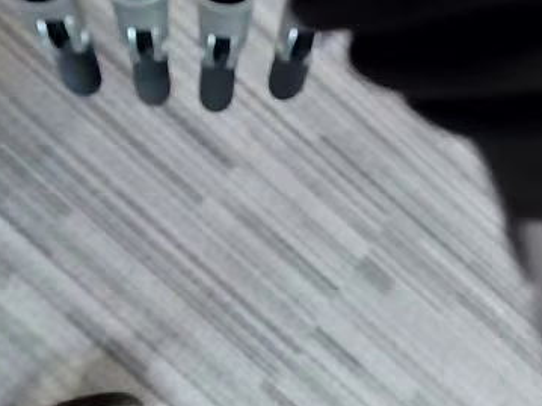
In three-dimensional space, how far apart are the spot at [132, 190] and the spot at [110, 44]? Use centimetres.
21.4 centimetres
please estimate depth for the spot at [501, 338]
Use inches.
About 28.5 inches from the camera.
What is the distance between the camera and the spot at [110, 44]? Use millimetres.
Estimated at 608 millimetres.
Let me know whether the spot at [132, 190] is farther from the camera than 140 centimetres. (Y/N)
N
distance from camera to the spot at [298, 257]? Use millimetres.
Around 641 millimetres.
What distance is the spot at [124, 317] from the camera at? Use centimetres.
54.8 centimetres from the camera.
